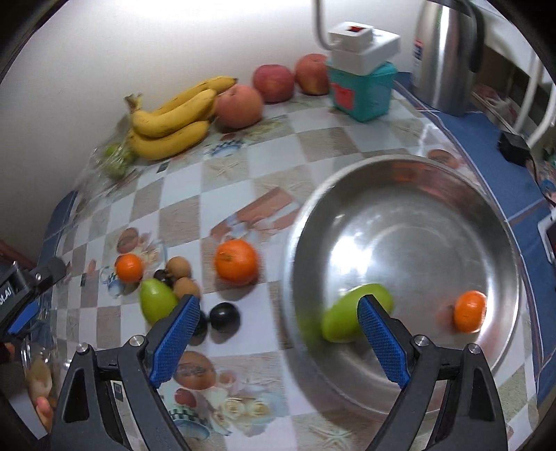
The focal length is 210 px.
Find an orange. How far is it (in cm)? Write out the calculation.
Pixel: (236, 260)
Edges: (236, 239), (236, 285)
Size in the image = 285 - 239 = 46 px
Physical size ≈ 3.8 cm
Distance from the camera = focal length × physical size / size in the image = 210 × 3.8 / 46 = 17.3 cm
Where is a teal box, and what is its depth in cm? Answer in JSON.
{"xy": [361, 96], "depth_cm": 21.2}
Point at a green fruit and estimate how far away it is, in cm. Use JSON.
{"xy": [157, 298], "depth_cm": 16.0}
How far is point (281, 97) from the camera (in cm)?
29.8
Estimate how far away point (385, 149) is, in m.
0.222
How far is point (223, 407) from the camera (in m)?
0.142
